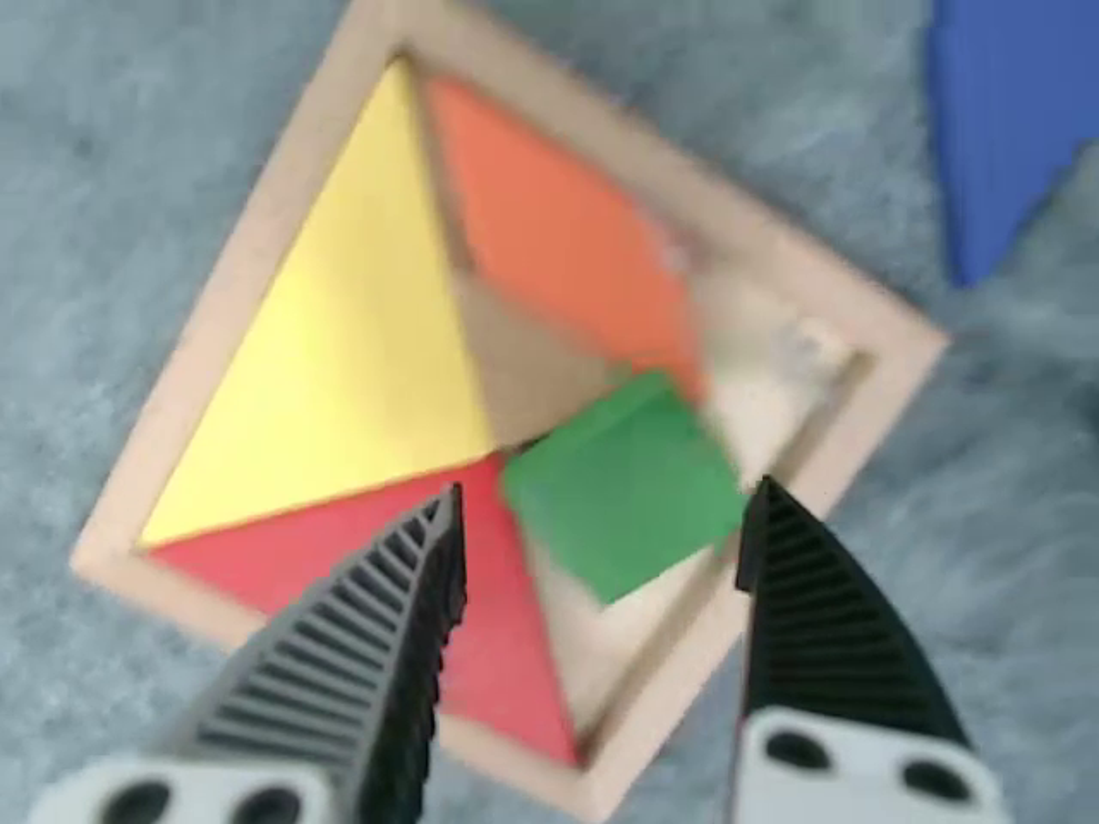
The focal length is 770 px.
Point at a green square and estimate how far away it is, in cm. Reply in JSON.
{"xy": [622, 481], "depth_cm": 14.3}
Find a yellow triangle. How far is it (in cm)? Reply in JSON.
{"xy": [335, 342], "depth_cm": 14.0}
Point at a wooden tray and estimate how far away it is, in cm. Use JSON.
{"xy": [237, 299], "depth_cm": 13.7}
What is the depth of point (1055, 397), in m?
0.158
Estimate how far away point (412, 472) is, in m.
0.147
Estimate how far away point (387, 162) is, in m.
0.133
